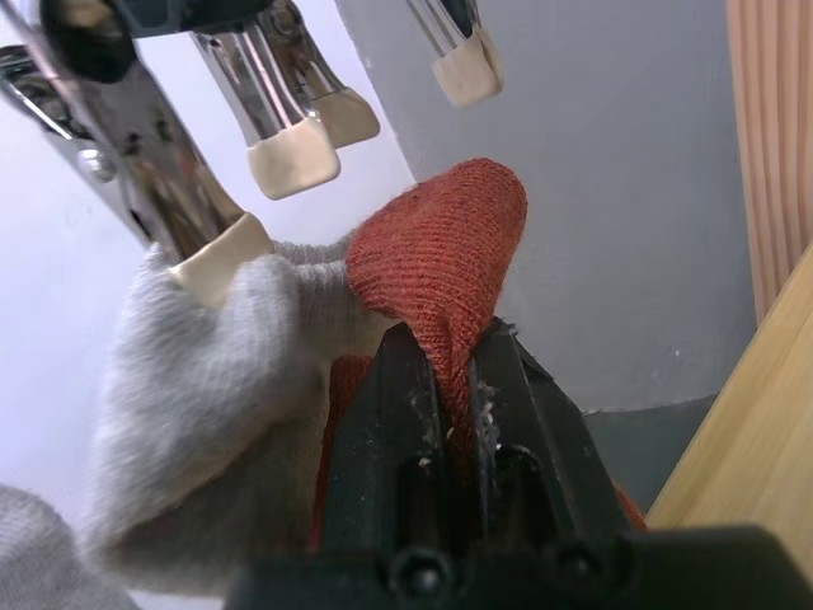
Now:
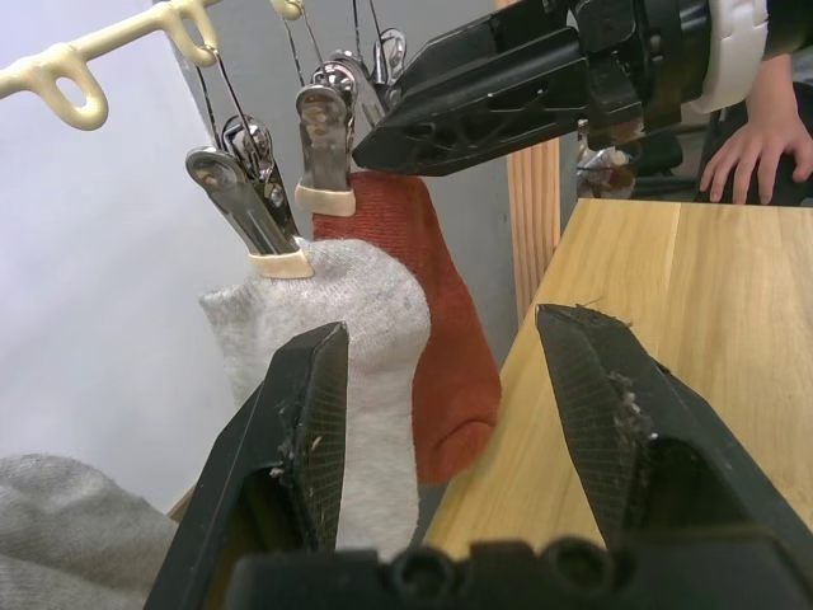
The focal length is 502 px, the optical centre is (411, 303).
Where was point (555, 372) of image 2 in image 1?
on the gripper
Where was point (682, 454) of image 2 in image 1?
on the gripper
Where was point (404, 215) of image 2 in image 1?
moved
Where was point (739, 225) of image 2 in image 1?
out of view
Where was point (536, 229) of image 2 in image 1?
[785, 193]
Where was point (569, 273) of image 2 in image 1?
out of view
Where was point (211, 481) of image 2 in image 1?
on the gripper
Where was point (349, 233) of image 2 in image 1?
moved
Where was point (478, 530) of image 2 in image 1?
out of view
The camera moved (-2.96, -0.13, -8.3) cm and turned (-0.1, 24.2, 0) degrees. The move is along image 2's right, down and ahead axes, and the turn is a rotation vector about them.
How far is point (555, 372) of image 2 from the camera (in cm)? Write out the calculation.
Same point in image 1: it moves with the camera, so can't triangulate
Depth ≈ 10.0 cm
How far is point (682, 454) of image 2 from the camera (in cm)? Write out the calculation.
Same point in image 1: it moves with the camera, so can't triangulate
Depth ≈ 6.3 cm
